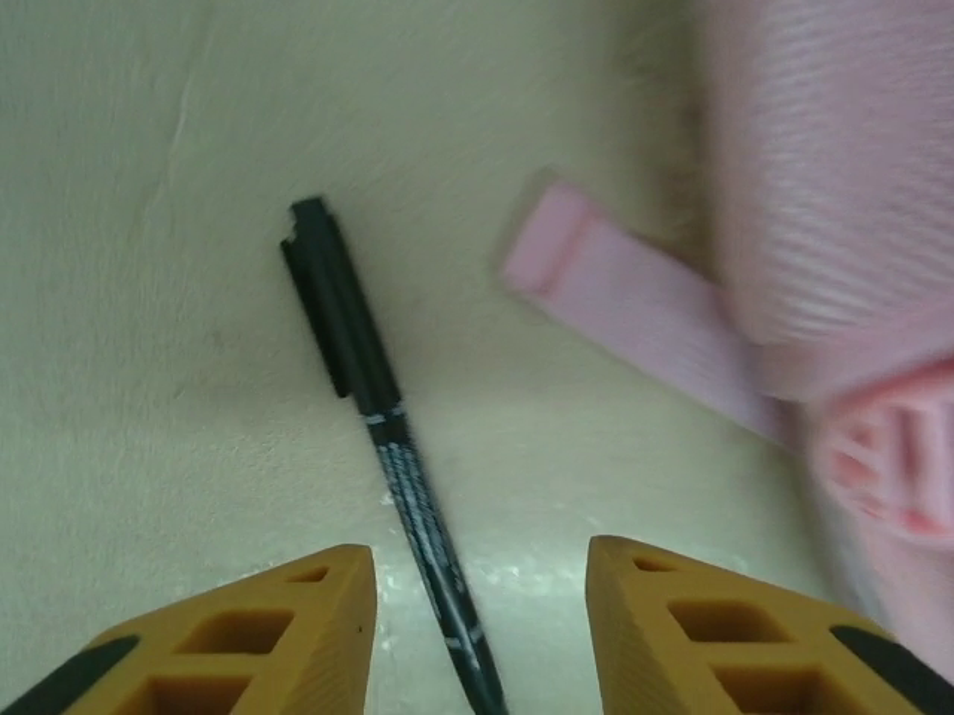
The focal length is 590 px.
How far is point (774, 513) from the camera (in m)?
0.151
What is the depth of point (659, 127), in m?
0.132
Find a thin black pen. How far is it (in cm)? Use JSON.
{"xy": [358, 343], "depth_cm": 12.2}
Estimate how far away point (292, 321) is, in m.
0.127
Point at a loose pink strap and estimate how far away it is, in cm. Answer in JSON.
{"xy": [641, 304], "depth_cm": 13.8}
